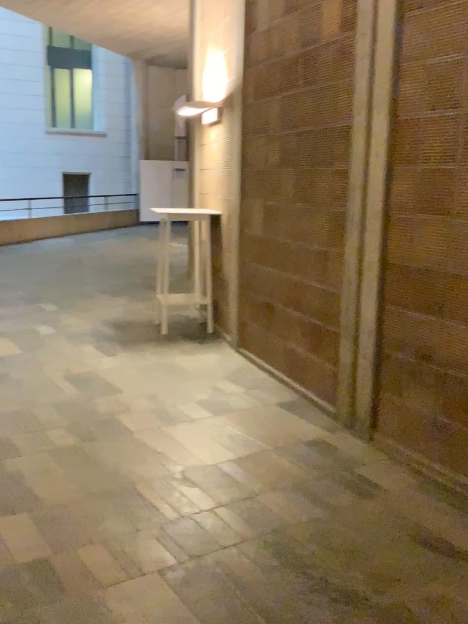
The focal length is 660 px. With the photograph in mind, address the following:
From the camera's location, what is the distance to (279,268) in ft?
15.8

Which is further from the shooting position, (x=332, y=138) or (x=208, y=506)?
(x=332, y=138)

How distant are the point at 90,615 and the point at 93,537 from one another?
19.4 inches

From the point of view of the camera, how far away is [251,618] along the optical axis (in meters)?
2.28

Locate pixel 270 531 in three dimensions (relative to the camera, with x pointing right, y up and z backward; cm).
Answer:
(15, -94, -284)

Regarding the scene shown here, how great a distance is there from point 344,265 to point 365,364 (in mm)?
605

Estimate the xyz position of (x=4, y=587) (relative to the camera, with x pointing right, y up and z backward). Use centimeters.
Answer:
(-83, -100, -242)

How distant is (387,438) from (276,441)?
63 centimetres

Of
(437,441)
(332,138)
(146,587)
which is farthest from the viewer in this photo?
(332,138)

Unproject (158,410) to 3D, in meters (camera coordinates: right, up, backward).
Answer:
(-0.48, -0.63, -4.23)

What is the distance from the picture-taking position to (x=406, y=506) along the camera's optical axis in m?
3.10

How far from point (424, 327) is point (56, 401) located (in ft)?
7.82

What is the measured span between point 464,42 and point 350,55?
0.86 meters

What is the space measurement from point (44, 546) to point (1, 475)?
28.9 inches

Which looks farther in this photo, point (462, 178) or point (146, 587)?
point (462, 178)

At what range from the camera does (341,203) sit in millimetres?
3958

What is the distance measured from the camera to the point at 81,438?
148 inches

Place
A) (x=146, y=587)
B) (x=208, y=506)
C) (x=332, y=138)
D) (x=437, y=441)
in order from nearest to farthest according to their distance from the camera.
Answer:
(x=146, y=587) → (x=208, y=506) → (x=437, y=441) → (x=332, y=138)

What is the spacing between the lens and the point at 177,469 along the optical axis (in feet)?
11.2

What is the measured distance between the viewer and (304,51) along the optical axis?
4333 mm

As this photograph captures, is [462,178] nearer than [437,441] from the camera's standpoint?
Yes

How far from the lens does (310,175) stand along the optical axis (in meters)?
4.31

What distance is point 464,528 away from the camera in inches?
115
